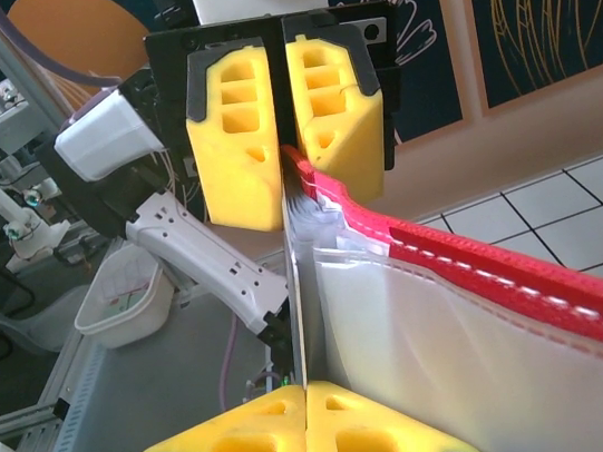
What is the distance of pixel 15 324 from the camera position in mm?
1322

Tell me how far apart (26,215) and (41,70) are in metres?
0.72

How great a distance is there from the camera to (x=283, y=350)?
0.48 meters

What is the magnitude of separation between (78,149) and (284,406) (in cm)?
40.1

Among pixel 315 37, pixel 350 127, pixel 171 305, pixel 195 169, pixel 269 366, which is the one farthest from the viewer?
pixel 171 305

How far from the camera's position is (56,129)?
2.170 feet

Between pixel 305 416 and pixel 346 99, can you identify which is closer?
pixel 305 416

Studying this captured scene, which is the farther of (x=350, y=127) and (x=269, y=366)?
(x=269, y=366)

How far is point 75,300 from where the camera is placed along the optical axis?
1425mm

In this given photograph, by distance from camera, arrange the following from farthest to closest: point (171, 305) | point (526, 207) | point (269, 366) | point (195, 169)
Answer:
point (171, 305) → point (526, 207) → point (269, 366) → point (195, 169)

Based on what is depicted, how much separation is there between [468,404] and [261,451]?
0.03 meters

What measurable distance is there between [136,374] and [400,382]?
76.5 centimetres

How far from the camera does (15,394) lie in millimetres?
2219

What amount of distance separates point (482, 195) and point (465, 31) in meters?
0.26

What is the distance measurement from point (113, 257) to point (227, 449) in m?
0.93

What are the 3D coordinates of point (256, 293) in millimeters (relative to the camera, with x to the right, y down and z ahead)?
(-50, 76, 495)

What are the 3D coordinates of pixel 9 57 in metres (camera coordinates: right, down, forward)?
(-0.401, -0.231, 0.604)

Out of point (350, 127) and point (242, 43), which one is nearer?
point (350, 127)

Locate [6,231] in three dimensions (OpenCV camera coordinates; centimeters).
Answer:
(-80.9, 1.4, 118.4)

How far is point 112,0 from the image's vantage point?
1.972ft

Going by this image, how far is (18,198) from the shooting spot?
47.29 inches

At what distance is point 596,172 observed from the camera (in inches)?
26.78

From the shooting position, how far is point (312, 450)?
0.06 metres
